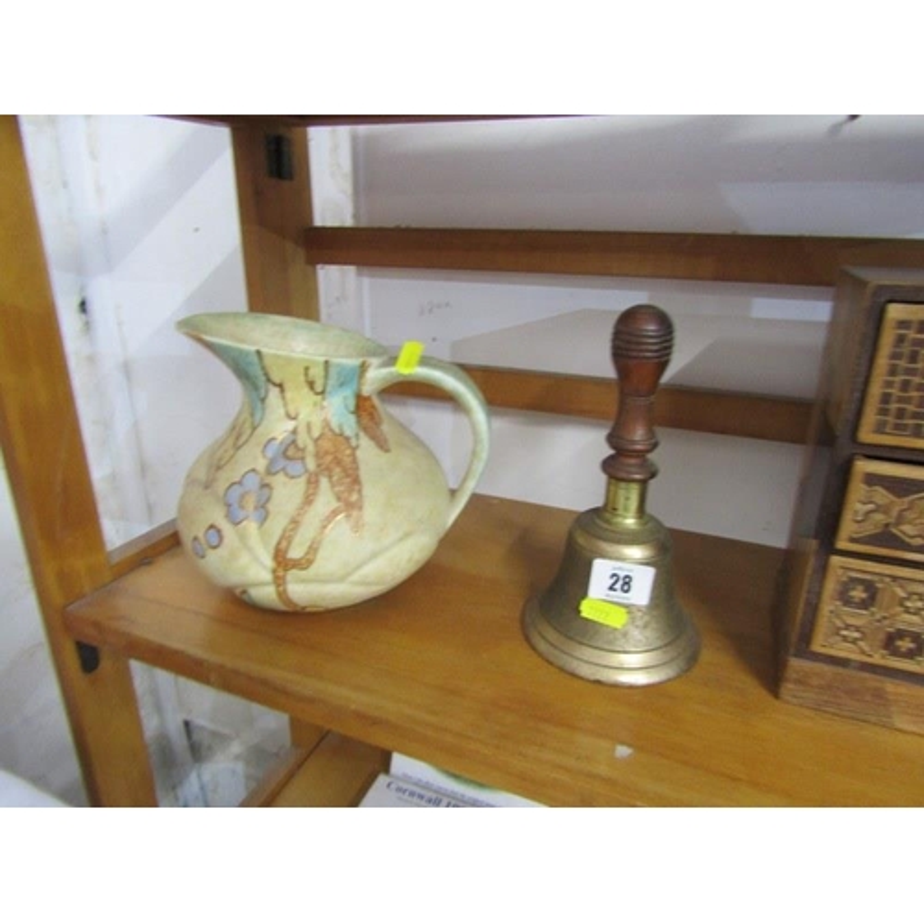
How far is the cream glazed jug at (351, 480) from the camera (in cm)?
42.9
